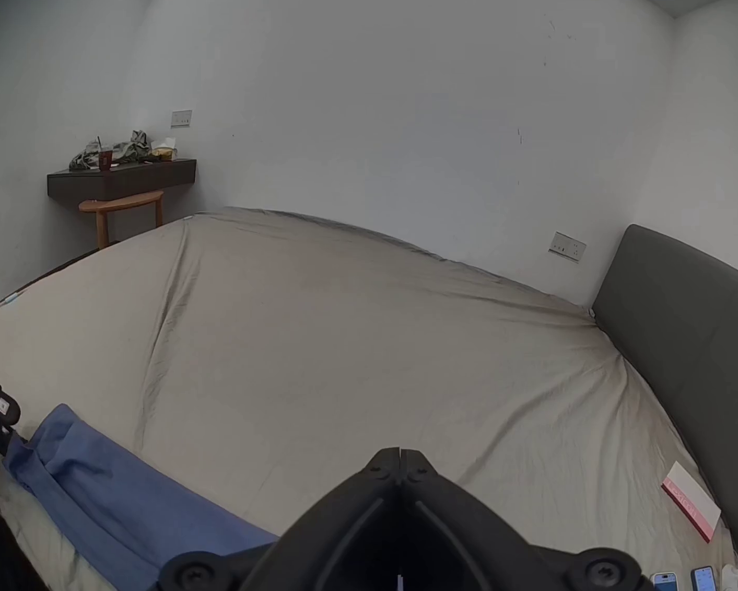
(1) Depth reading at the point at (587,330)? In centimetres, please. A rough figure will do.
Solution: Approximately 99 cm.
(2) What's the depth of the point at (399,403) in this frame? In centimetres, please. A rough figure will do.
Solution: It's 49 cm away.
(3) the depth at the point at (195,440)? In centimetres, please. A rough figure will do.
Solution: About 34 cm.
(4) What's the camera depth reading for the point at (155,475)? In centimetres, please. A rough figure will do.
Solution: The camera is 27 cm from the point at (155,475).
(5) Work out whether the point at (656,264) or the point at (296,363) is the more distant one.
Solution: My answer is the point at (656,264).
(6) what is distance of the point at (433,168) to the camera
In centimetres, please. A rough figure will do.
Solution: Roughly 124 cm.
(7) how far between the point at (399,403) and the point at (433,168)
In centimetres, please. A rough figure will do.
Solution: My estimate is 109 cm.
